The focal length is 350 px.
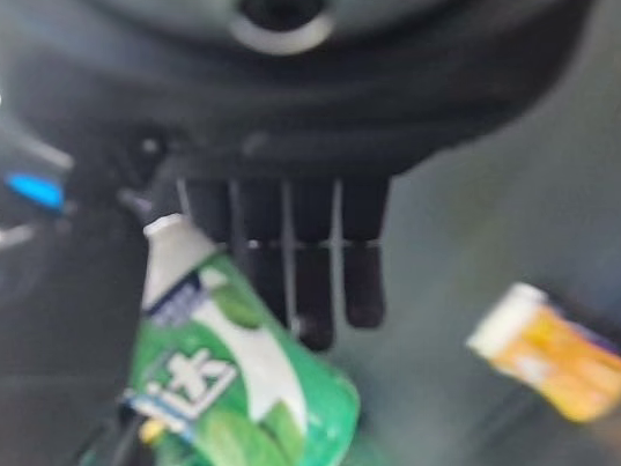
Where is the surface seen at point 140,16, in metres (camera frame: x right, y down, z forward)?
(-0.022, -0.028, 0.046)

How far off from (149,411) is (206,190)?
0.224ft

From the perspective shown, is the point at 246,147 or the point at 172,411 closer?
the point at 246,147

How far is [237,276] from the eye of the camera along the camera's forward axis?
9.8 centimetres

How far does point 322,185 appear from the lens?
0.11 metres

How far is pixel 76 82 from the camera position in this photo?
0.05m

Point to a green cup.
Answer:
[237,415]

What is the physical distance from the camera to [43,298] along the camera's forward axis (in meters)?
0.06

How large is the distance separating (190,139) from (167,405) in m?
0.07

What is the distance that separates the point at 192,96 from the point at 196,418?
8.1 centimetres

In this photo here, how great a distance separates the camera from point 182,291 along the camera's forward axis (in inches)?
3.53

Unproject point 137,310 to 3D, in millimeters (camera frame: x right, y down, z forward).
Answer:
(-37, 17, 73)

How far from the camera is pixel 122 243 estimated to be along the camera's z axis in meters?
0.07

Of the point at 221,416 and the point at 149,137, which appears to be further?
the point at 221,416

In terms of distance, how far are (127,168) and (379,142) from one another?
4.9cm

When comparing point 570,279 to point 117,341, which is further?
point 570,279

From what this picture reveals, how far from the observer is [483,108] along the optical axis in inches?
2.36

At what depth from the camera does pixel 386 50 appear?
5.2 centimetres
